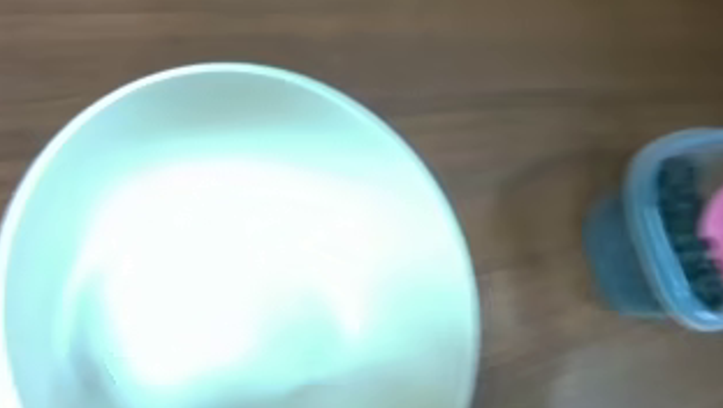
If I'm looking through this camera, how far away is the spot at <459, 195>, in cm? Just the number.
44.1
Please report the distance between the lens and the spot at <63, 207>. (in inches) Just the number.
9.9
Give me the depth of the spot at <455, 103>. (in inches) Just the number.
18.1
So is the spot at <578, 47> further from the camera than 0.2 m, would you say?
Yes.
